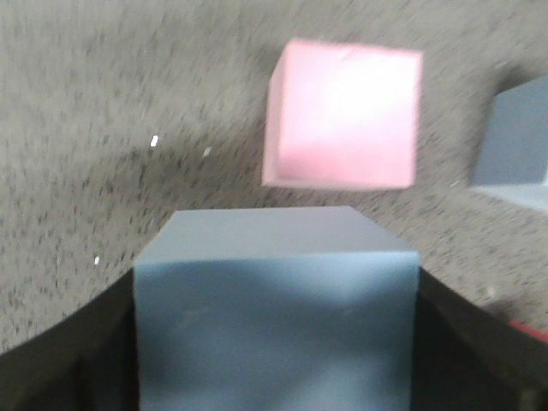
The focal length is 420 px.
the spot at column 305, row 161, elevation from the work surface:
0.06 m
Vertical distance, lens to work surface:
0.24 m
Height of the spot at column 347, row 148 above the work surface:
0.06 m
